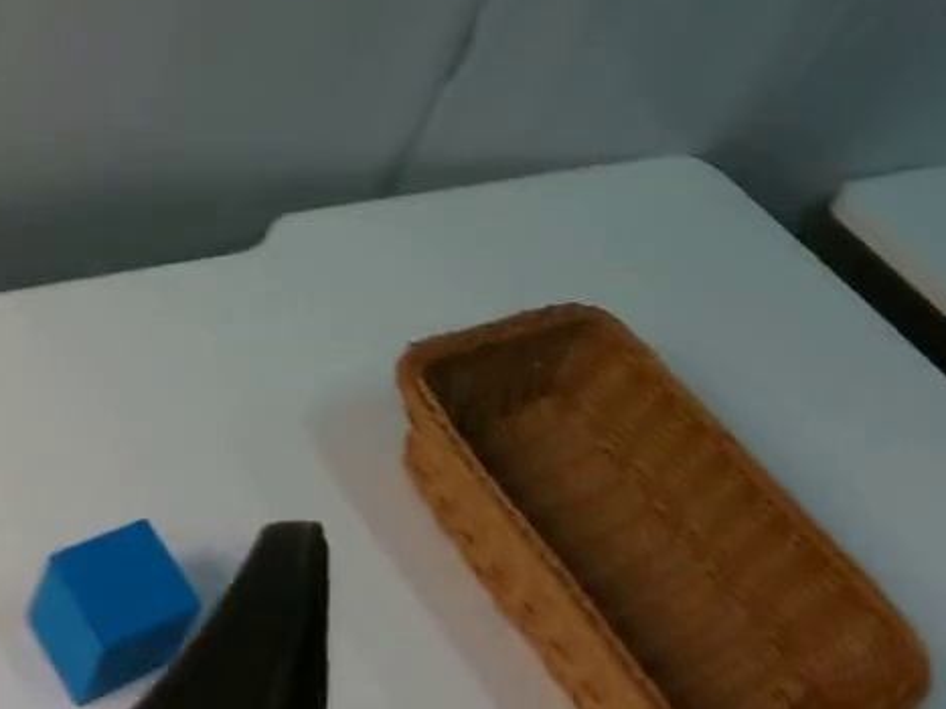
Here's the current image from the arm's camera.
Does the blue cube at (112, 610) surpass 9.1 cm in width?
no
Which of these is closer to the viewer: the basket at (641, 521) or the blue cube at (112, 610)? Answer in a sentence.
Comparing the basket at (641, 521) with the blue cube at (112, 610), the nearer to the camera is the blue cube.
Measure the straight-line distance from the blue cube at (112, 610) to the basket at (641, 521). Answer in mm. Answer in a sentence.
Going straight from the blue cube at (112, 610) to the basket at (641, 521) covers 350 mm.
